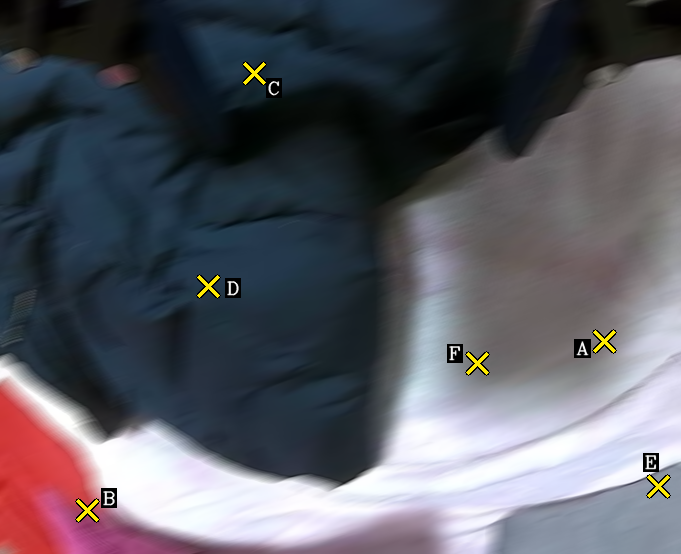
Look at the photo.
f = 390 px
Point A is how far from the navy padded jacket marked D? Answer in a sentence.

The distance from the navy padded jacket marked D to point A is 6.6 in.

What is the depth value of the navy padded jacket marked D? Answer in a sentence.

Relative to the camera, the navy padded jacket marked D sits at a depth of 4.9 in.

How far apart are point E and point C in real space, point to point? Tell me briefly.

Point E and point C are 13.2 in apart.

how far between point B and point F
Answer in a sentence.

Measured point to point, point B and point F are 16.0 in apart.

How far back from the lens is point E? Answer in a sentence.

The range from the camera to point E is 6.6 in.

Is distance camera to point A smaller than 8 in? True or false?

true

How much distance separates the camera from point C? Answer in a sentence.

The z-distance from the camera to point C is 4.4 in.

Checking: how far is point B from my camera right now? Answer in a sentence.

The distance between the lens and point B is 11.0 in.

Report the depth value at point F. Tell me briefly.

From the lens, point F is about 6.6 in away.

